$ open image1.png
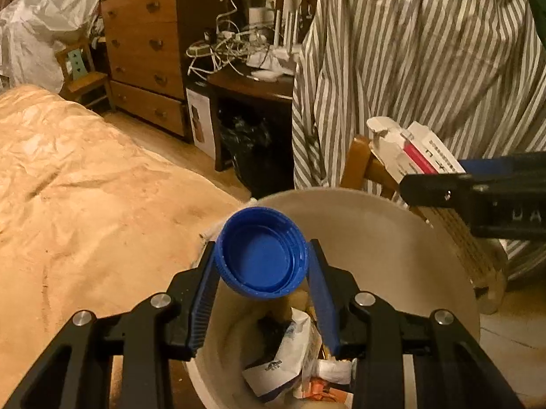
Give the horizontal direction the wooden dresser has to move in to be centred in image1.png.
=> Right.
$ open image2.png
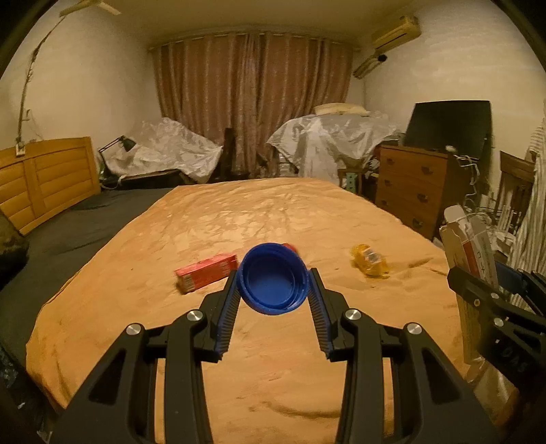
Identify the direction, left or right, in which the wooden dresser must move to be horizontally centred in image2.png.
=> Left.
